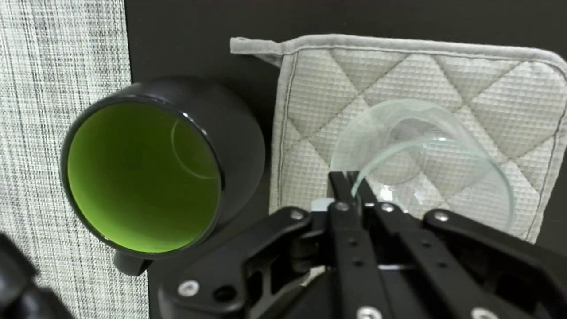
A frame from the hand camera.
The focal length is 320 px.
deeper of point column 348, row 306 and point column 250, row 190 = Point column 250, row 190.
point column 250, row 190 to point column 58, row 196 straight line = 21 centimeters.
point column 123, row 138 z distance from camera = 20 centimeters.
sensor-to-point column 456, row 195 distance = 25 centimeters.
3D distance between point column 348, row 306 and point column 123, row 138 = 18 centimeters.
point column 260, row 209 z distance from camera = 28 centimeters.
